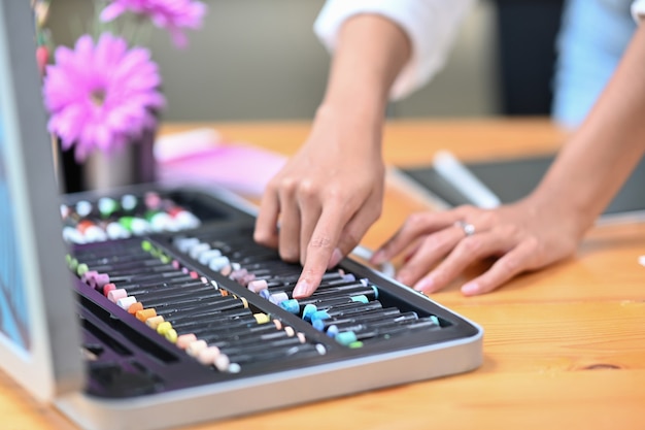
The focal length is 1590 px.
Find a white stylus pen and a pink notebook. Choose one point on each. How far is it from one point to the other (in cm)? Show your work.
White stylus pen: pixel (464, 180), depth ≈ 154.6 cm
Pink notebook: pixel (215, 162), depth ≈ 169.6 cm
Difference across the image ≈ 25.2 cm
Depth difference = 169.6 - 154.6 = 15.0 cm
Total distance = √(difference across the image² + depth difference²) = √(25.2² + 15.0²) = 29.3 cm
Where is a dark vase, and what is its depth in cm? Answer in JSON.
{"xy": [109, 167], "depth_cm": 154.4}
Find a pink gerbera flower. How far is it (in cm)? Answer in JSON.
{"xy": [101, 95], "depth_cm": 152.3}
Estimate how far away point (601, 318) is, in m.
1.21
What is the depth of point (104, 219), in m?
1.43
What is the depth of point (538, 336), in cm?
117.0
